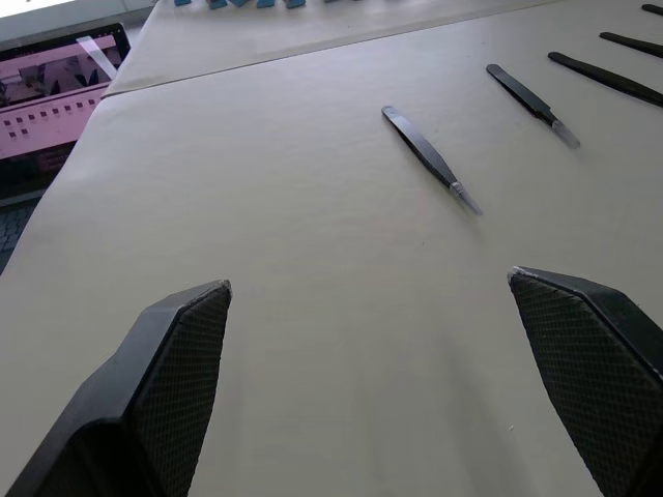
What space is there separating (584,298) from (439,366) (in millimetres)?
61

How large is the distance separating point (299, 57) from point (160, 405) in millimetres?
302

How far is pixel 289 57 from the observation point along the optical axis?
0.315 metres

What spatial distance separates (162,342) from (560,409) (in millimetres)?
79

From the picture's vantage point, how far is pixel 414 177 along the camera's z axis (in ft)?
0.648

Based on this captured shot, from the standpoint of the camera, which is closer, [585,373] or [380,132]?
[585,373]

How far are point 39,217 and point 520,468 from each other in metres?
0.245

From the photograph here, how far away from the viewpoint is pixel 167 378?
6.5 cm

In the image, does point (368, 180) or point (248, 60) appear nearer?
point (368, 180)

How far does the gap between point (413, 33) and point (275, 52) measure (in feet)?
0.365

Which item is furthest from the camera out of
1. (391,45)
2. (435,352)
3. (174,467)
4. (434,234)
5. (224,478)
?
(391,45)

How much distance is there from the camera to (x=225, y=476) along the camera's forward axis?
99 millimetres

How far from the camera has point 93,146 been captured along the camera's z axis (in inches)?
10.31

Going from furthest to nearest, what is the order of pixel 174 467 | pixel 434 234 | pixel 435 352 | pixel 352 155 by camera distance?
pixel 352 155 > pixel 434 234 > pixel 435 352 > pixel 174 467

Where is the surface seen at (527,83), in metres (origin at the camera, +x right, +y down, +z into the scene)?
(0.118, -0.097, 0.242)

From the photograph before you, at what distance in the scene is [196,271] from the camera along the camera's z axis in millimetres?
169

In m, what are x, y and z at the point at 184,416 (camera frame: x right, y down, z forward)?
(-0.026, 0.031, 0.071)

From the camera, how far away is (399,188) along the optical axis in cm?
19.3

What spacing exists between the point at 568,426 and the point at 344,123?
0.196 meters

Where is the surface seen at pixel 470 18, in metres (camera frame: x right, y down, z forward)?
(0.110, -0.181, 0.320)

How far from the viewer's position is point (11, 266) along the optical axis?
0.620 feet

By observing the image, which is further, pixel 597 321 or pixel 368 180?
pixel 368 180

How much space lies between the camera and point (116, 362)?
0.062 m
